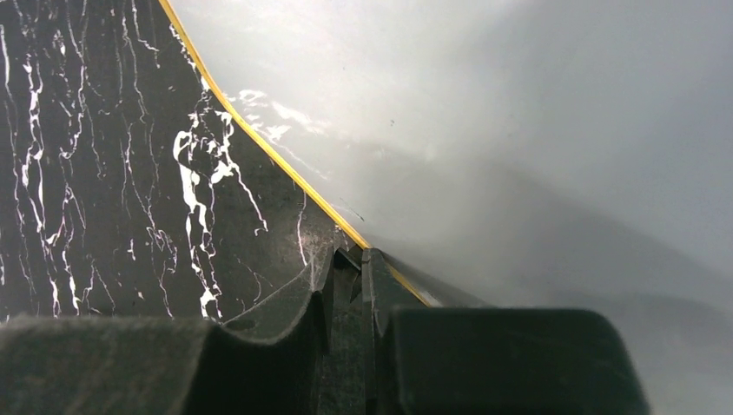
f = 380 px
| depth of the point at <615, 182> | 5.4 inches. |
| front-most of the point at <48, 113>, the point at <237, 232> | The point at <237, 232>. |
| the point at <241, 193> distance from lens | 8.7 inches. |
